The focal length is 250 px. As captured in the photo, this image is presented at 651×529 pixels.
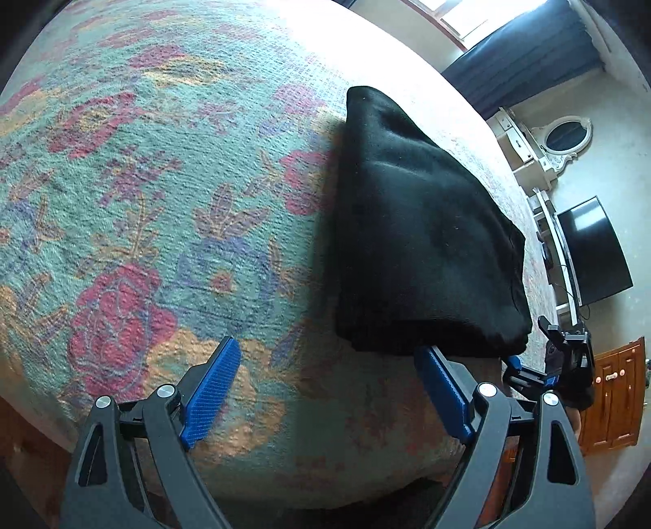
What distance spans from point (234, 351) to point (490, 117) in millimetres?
3426

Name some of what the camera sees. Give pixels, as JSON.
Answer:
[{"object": "mirror", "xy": [567, 136]}, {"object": "folded black pants", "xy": [419, 244]}, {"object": "wooden cabinet", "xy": [614, 398]}, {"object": "TV", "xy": [594, 248]}]

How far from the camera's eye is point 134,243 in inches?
3.43

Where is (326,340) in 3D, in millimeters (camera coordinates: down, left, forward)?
(35, -1, 125)

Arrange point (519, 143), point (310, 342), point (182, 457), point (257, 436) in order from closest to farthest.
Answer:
point (182, 457) → point (257, 436) → point (310, 342) → point (519, 143)

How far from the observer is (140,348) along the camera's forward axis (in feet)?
0.254

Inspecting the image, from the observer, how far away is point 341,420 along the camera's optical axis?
4.49 inches

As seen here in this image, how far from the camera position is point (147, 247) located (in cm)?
9.0

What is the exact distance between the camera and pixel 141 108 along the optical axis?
0.103 metres

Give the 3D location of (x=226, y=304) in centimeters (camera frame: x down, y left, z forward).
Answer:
(1.4, 4.4, 10.4)

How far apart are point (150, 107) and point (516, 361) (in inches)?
18.51

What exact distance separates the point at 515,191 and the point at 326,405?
3.500ft

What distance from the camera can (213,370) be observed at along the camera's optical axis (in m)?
0.078

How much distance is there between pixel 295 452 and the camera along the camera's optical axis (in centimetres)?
9.7

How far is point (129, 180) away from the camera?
0.092 meters

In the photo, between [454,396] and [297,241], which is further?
[297,241]

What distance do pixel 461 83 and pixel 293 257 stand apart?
10.692 ft

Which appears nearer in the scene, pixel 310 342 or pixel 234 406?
pixel 234 406
